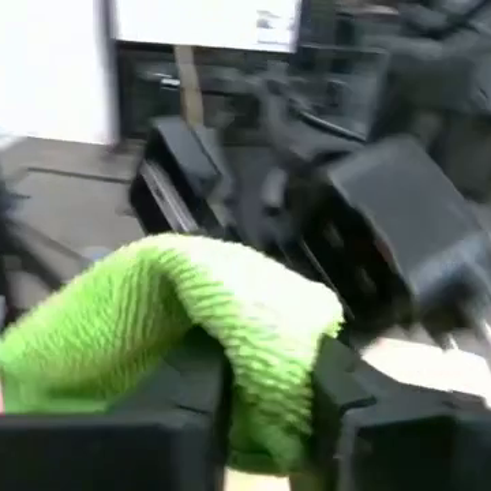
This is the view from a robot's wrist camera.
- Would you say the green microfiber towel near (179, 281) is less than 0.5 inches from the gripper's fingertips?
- No
